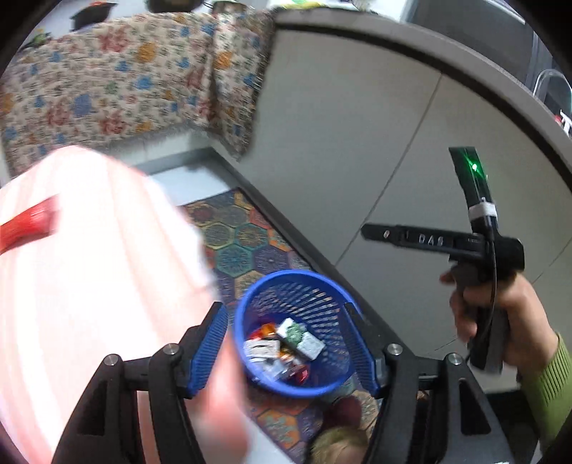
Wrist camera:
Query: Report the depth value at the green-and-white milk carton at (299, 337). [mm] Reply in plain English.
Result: The range from the camera to the green-and-white milk carton at (299, 337) is 500 mm.
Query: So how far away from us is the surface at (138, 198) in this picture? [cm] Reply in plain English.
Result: The surface at (138, 198) is at a depth of 18.3 cm.
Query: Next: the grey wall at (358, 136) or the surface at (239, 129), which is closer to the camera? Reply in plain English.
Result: Between the grey wall at (358, 136) and the surface at (239, 129), the one closer to the camera is the grey wall at (358, 136).
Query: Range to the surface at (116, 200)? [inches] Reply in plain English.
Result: The range from the camera to the surface at (116, 200) is 6.7 in.
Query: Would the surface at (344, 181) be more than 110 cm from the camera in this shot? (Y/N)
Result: N
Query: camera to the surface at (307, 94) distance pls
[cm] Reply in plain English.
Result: The camera sees the surface at (307, 94) at a depth of 51.2 cm.
